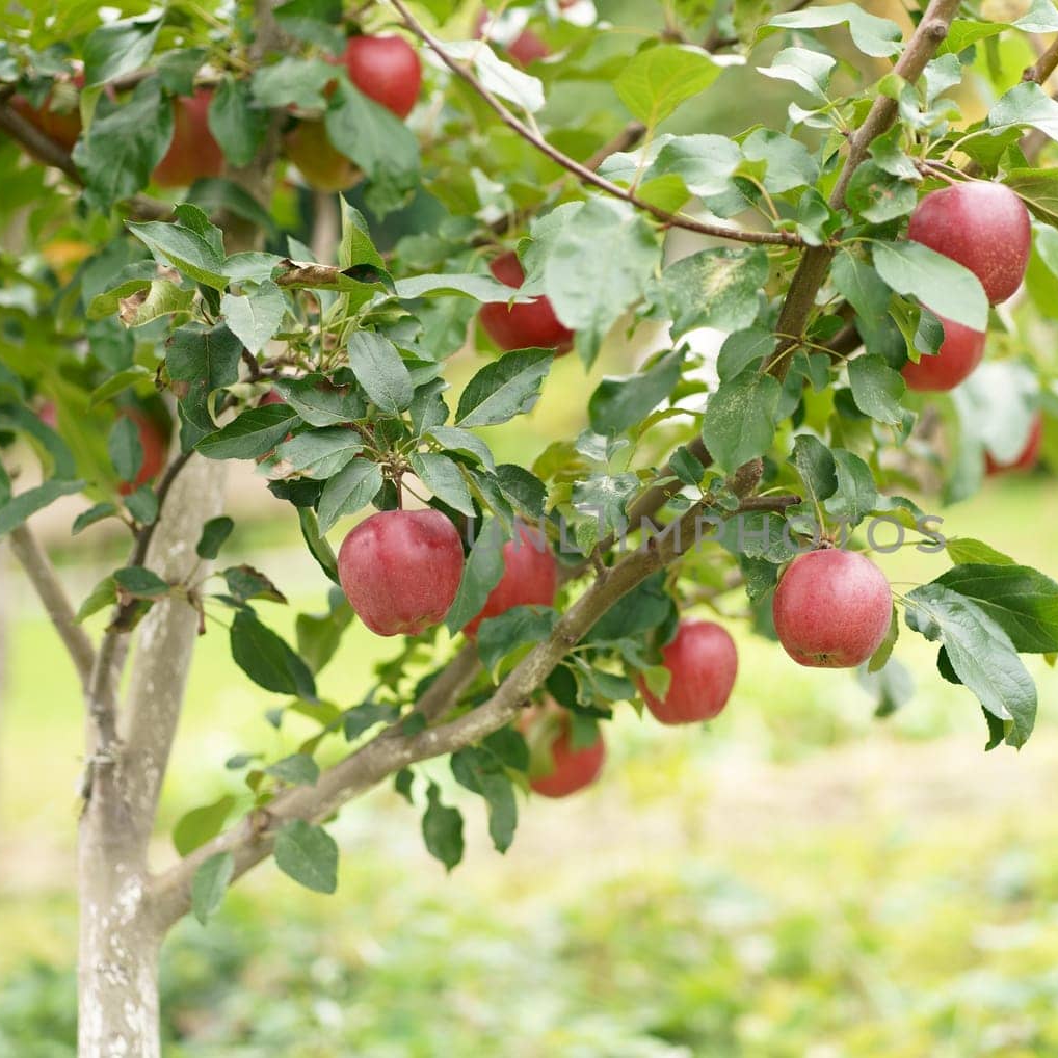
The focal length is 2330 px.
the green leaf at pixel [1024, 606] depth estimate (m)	1.33
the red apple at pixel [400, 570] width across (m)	0.08
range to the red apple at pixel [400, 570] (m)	1.32
